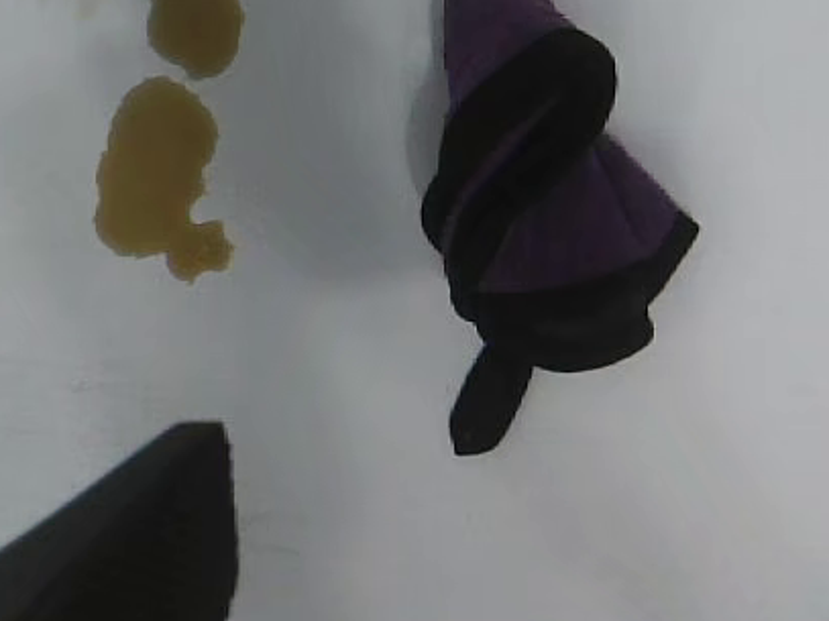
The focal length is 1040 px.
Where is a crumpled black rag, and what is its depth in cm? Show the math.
Position in the image: (538, 218)
Endpoints: (421, 213), (657, 181)
Apparent size = sqrt((657 - 421)^2 + (213 - 181)^2) = 238 px
Actual size: about 6.1 cm
Depth = focal length * actual size / apparent size = 1040 * 6.1 / 238 = 26.7 cm
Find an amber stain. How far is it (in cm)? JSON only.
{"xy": [161, 157], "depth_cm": 31.4}
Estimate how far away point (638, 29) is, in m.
0.278
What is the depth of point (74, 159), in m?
0.322
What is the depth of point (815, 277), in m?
0.275
